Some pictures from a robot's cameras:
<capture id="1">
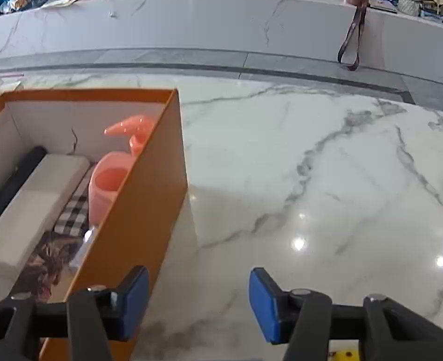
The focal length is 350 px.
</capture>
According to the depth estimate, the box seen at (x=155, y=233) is 0.27 m from the camera.
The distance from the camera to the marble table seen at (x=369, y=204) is 0.35 m.
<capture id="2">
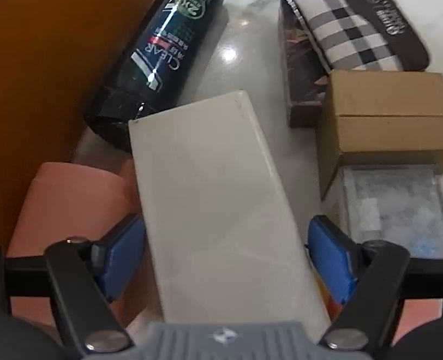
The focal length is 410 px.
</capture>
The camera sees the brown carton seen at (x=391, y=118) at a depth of 0.16 m.
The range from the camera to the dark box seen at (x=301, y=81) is 0.21 m.
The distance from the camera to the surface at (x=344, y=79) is 0.17 m.
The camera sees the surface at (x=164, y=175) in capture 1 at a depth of 0.29 m.
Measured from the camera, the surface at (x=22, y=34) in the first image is 1.79 m away.
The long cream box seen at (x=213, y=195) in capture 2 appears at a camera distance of 0.13 m.
